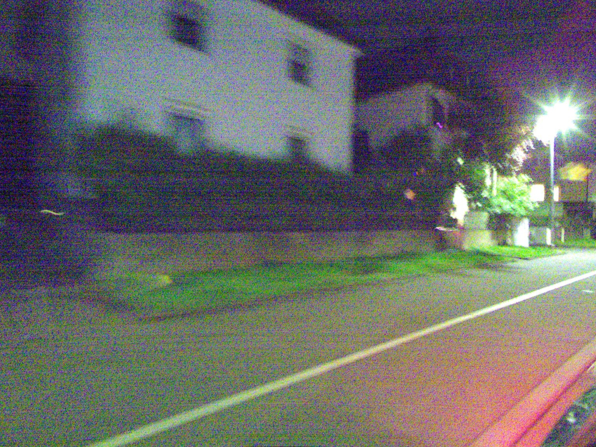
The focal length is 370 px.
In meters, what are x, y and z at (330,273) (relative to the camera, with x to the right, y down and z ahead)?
(0.71, 1.03, 7.98)

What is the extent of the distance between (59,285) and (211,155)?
3885 mm

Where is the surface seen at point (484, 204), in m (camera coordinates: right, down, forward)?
(9.20, -0.91, 18.60)

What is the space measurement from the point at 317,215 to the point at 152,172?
15.8 ft

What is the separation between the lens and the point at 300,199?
9919mm

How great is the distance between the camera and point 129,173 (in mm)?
6754

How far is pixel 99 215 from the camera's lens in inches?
266

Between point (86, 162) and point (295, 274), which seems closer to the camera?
point (86, 162)

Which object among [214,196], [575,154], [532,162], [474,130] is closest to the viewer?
[214,196]

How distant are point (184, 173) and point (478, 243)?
1451 cm

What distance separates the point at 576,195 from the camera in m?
39.0

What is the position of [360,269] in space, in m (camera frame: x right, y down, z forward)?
(1.59, 1.13, 9.55)

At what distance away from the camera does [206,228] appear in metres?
8.22

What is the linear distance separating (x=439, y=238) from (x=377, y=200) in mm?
4560

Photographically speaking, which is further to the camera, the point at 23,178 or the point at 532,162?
the point at 532,162

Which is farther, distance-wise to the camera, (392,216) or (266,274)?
(392,216)

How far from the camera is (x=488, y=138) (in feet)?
56.1

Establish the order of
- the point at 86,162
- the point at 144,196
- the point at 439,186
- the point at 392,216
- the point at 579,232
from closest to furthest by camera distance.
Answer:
1. the point at 86,162
2. the point at 144,196
3. the point at 392,216
4. the point at 439,186
5. the point at 579,232

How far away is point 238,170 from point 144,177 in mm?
2110

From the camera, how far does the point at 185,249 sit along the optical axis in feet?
25.5

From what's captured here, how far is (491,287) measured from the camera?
26.2ft

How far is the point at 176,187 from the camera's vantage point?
24.4ft

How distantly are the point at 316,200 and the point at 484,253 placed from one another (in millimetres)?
7564
